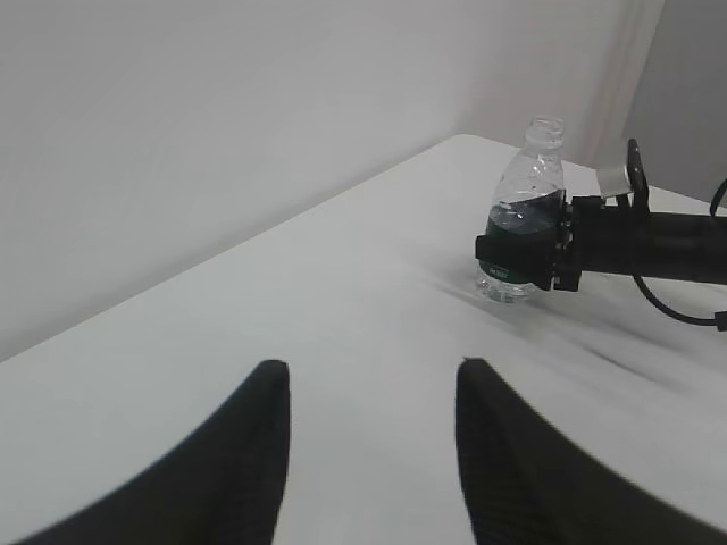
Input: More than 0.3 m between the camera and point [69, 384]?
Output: yes
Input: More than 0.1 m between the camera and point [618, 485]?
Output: no
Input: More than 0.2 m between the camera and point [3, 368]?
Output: yes
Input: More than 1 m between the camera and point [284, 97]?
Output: no
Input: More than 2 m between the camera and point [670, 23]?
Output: no
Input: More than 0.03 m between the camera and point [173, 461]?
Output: yes
